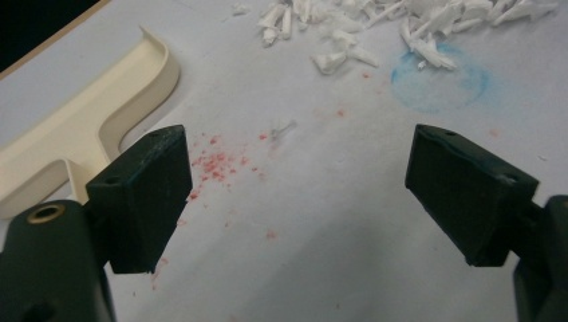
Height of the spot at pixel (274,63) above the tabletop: 0 inches
